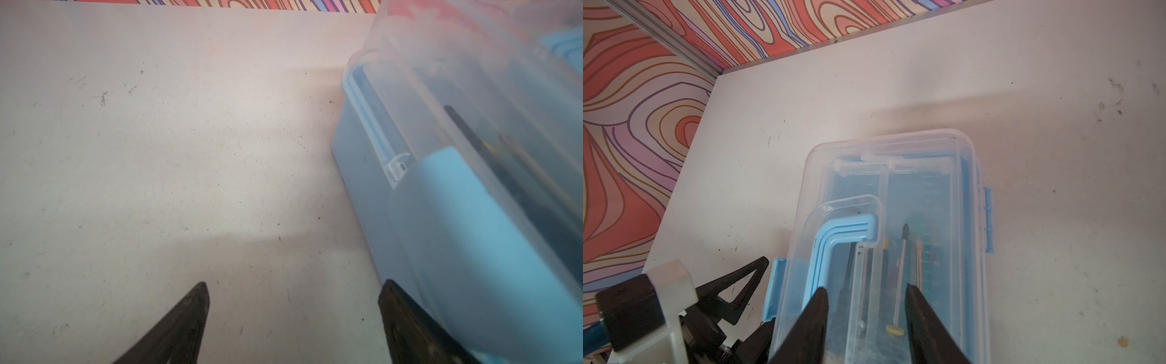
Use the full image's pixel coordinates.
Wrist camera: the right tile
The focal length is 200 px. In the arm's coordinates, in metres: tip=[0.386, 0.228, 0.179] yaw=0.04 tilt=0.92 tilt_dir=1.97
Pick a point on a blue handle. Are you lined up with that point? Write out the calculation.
Blue handle: pixel (835, 240)
Where the gripper would land if lowered vertically: (921, 277)
Gap right in the picture: about -0.041 m
Gap up in the picture: about 0.031 m
Picture right, in the arm's axes = (cos(yaw), sin(yaw)) = (cos(0.04), sin(0.04)) = (0.999, 0.040)
Picture up, in the arm's axes = (-sin(yaw), cos(yaw)) = (-0.040, 0.999)
Move = gap right * picture right + gap up * picture up = -0.041 * (0.999, 0.040) + 0.031 * (-0.040, 0.999) = (-0.042, 0.029) m
Target = tip + move = (0.386, 0.228) + (-0.042, 0.029) = (0.344, 0.257) m
Distance to move = sqrt((-0.042)^2 + 0.029^2) = 0.051 m
Lined up (within 0.02 m)? 0.051 >= 0.02, so no
